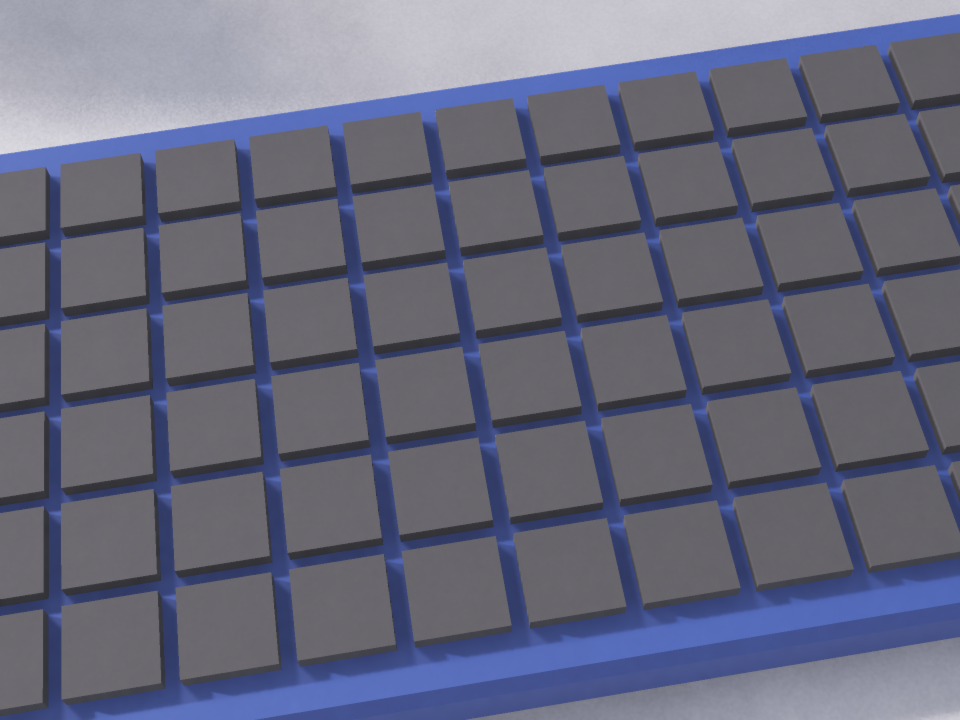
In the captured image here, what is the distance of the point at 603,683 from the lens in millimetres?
230

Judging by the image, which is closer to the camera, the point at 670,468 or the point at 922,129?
the point at 670,468

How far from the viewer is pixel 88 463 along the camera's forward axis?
24.6 cm

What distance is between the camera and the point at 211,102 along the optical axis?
311 mm

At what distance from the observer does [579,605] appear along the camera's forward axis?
22.9 centimetres

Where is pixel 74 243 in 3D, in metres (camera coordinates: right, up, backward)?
(-0.078, 0.023, -0.271)

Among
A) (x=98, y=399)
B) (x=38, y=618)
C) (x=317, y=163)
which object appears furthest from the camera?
(x=317, y=163)

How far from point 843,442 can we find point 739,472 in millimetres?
19

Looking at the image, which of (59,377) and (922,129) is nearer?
(59,377)

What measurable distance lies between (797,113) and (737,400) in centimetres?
6.8

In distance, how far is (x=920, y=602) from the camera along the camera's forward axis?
0.230 m

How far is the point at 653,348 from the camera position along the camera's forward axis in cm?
25.4

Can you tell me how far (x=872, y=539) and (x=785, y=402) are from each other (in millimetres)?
29

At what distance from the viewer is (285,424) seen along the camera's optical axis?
9.79 inches

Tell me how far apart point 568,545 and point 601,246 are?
0.202ft

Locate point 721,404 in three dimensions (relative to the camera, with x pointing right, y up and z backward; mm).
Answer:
(43, -8, -247)

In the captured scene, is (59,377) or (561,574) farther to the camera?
(59,377)

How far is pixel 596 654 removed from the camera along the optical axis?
22.8 cm

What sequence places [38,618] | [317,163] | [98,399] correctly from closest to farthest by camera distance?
[38,618]
[98,399]
[317,163]

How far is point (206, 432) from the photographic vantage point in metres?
0.248

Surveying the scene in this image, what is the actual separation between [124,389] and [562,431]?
0.080m

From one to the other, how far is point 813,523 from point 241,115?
0.154 m

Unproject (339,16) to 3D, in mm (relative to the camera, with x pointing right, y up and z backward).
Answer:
(-32, 79, -323)
